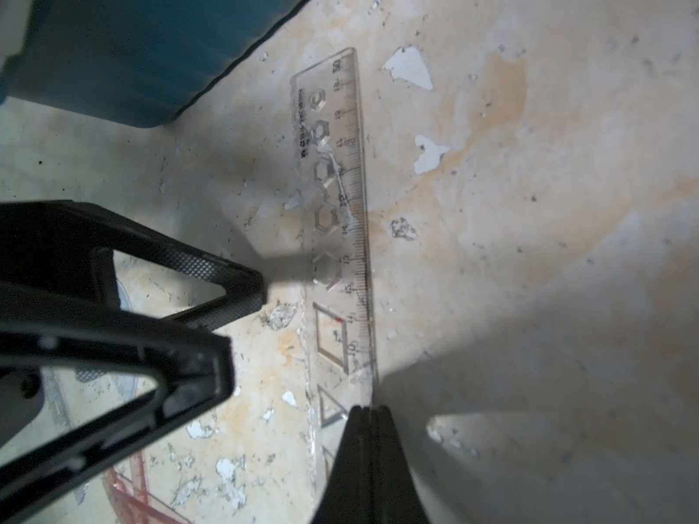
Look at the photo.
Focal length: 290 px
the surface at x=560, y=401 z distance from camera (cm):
7
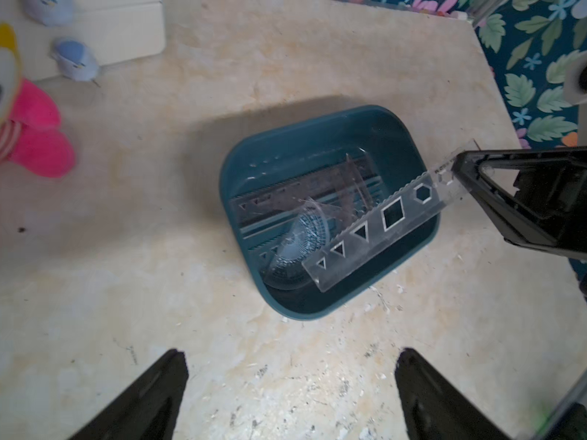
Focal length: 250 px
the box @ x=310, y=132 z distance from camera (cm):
27
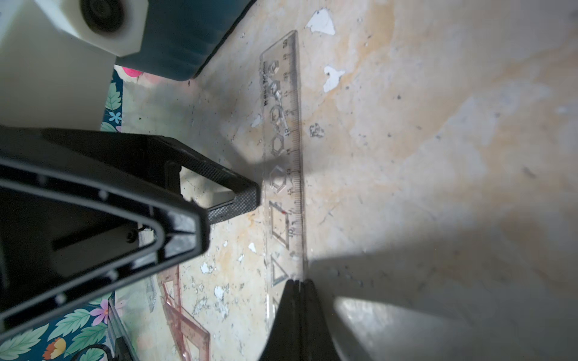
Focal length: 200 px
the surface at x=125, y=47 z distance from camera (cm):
10
